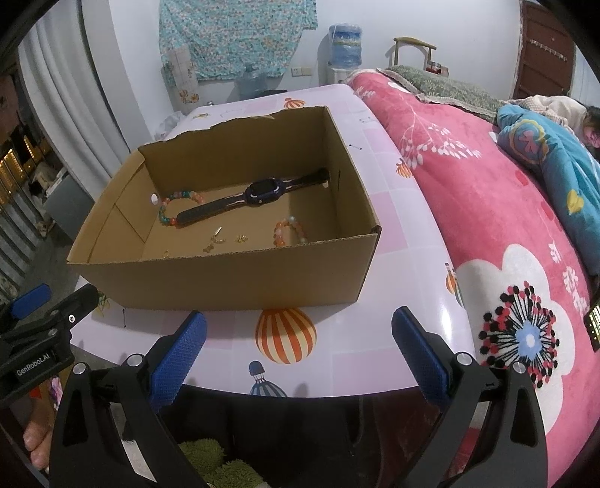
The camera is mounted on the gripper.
At which pixel can you see a pink floral blanket, and how far away, in inches? Don't guess: give "N/A" if it isn't shown.
(487, 210), 9.0 in
